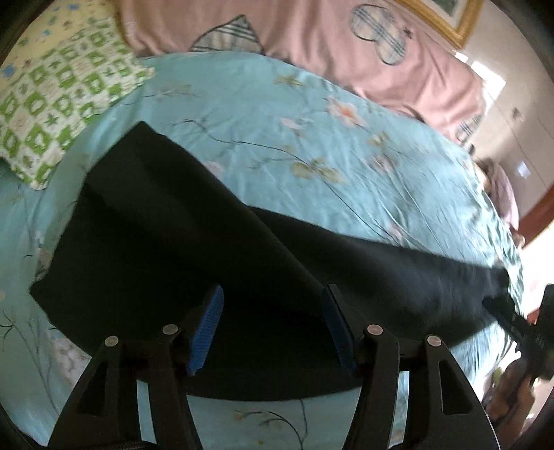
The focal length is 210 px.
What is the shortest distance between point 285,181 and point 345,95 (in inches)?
14.66

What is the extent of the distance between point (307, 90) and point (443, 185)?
38.7cm

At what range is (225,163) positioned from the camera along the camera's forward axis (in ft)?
0.856

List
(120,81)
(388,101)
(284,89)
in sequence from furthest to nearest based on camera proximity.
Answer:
1. (388,101)
2. (284,89)
3. (120,81)

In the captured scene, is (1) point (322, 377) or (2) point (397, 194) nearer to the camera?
(1) point (322, 377)

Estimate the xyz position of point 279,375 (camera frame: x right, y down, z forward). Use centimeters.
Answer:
(0.5, 11.6, 14.3)

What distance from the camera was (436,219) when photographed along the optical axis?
0.299m

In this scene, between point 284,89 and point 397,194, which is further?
point 284,89

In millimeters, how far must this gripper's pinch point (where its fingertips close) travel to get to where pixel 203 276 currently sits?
63

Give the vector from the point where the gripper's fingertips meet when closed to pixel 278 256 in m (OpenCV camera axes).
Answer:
(0.004, -0.016, 0.028)

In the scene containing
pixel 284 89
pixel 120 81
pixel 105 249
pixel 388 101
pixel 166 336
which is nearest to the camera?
pixel 166 336

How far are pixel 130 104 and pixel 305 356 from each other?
0.465 m

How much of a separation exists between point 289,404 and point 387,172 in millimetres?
383

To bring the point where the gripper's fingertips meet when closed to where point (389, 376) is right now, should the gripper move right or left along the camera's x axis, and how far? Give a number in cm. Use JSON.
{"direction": "right", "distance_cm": 3.7}

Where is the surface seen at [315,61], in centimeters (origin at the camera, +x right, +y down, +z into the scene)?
(11.0, -43.5, 41.0)

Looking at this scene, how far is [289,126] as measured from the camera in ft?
1.099

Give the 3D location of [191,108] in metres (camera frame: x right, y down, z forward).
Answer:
(-0.138, -0.207, 0.297)

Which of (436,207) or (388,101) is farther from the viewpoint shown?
(388,101)

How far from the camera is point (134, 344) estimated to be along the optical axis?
2.36 inches

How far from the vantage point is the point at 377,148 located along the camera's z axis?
1.224 ft

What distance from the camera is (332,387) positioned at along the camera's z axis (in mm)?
149

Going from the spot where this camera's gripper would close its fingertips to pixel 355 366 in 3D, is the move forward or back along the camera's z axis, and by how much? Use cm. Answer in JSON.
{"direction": "back", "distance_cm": 6.9}

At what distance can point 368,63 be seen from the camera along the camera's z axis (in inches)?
15.94

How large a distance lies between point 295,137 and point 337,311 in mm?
302

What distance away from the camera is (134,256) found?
0.507 feet

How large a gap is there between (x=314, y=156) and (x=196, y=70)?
327 millimetres

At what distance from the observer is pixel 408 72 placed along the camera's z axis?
41.5 cm
